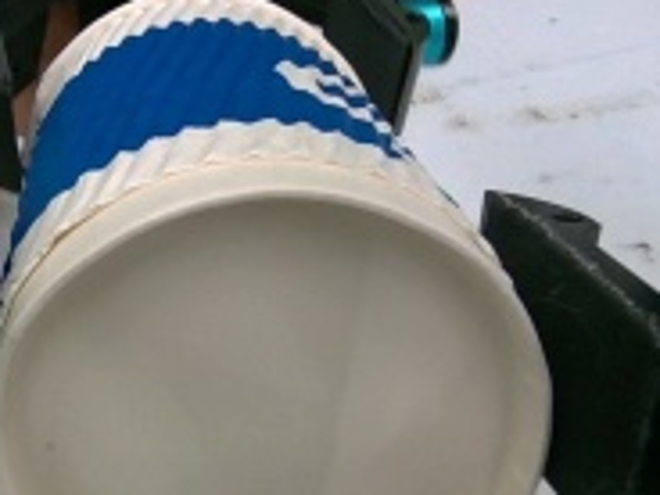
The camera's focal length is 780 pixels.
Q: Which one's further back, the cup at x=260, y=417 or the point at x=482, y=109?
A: the point at x=482, y=109
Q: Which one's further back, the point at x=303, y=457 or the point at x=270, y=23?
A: the point at x=270, y=23
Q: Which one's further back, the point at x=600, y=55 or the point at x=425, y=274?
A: the point at x=600, y=55
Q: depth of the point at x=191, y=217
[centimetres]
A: 6.7 cm
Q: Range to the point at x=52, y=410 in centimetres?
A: 7.1 cm
